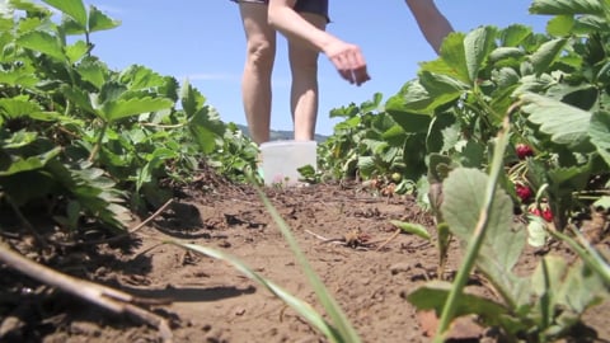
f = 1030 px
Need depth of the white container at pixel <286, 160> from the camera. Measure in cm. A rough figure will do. Approx. 317 cm.
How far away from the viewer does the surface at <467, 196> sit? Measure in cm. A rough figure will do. Approx. 134 cm.
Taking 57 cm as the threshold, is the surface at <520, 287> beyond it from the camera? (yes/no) Yes.
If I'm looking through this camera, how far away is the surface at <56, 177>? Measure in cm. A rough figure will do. Approx. 161 cm.
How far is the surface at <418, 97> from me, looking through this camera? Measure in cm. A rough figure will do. Approx. 189 cm.
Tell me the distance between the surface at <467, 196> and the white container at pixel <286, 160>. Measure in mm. Approx. 1856 mm.
